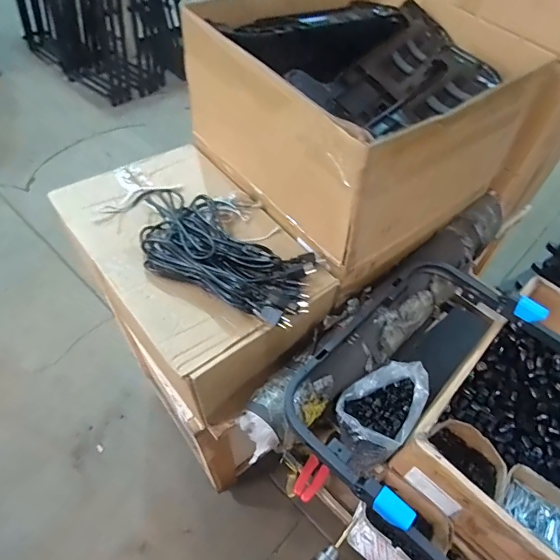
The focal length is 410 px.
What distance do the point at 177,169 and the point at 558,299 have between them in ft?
3.062

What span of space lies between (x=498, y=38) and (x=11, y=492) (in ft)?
6.431

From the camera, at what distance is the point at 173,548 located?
130.2cm

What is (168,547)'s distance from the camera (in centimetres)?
130.7

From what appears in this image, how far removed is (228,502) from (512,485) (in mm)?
960

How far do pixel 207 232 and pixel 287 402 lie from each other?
0.399 metres

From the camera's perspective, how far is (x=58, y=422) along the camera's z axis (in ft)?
5.219

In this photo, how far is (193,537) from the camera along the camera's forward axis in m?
1.317

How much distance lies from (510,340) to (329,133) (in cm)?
65.8

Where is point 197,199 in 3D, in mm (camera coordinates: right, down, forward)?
(-170, -167, 891)

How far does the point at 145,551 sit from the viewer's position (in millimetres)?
1300

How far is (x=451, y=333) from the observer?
102.0 cm

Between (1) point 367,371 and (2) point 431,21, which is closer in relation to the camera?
(1) point 367,371

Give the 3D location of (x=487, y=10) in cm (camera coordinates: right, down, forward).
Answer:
(46.2, -59.6, 91.7)

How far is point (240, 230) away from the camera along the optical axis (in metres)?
0.886

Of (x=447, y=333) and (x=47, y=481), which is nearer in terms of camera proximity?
(x=447, y=333)

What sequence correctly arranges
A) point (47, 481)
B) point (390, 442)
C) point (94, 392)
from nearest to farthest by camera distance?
point (390, 442) → point (47, 481) → point (94, 392)

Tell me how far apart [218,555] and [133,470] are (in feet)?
1.378

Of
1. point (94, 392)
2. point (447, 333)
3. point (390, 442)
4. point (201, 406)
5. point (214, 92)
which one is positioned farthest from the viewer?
point (94, 392)

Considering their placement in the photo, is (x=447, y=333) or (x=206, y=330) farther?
(x=447, y=333)

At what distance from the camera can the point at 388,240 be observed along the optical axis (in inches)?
31.32

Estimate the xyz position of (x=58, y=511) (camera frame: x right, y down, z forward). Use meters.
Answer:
(-0.734, 0.773, 1.374)

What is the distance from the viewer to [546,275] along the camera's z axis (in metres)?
1.655
